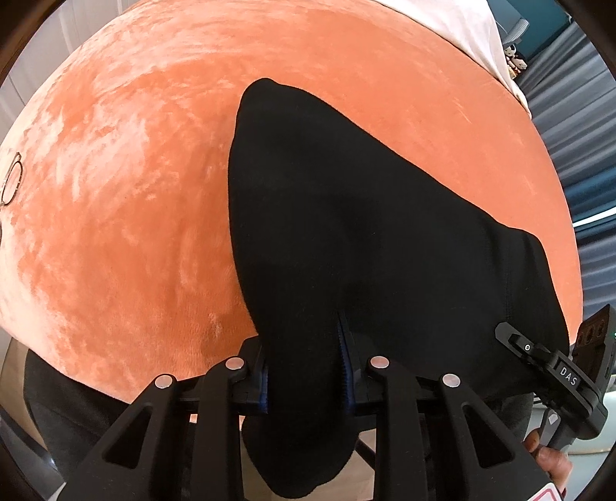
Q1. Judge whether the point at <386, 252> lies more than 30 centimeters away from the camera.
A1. No

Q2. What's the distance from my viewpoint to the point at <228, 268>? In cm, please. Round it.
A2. 14 centimeters

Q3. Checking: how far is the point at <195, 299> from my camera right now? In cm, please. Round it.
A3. 13 centimeters

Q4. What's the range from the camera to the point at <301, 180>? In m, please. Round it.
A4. 0.15 meters

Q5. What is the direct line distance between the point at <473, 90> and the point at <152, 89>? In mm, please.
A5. 703 millimeters

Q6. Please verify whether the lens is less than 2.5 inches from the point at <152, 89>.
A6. No

